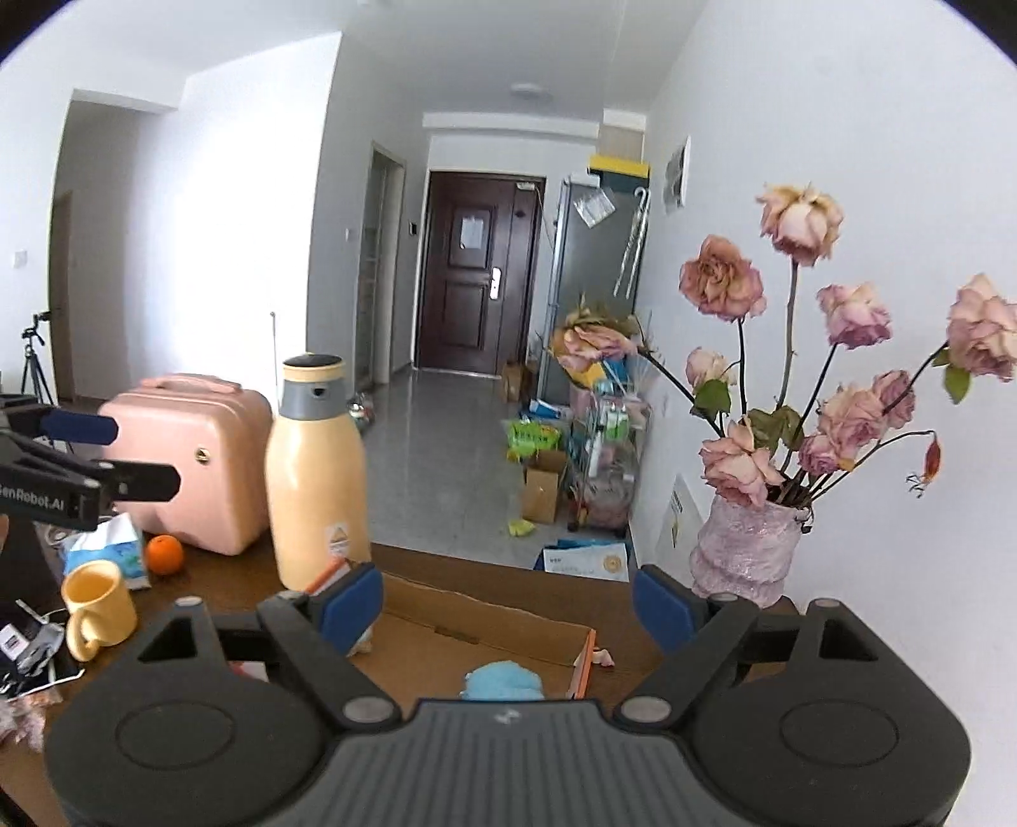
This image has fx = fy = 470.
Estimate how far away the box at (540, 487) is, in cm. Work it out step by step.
Actual span ≈ 38.1 cm
Opposite edges: (533, 521), (549, 450)
Span in the image = √((549 - 533)² + (521 - 450)²) = 73 px
Distance from the camera = focal length × actual span / span in the image = 470 × 38.1 / 73 = 245.3 cm
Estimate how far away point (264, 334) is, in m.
2.65
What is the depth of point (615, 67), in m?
2.13
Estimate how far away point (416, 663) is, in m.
0.52
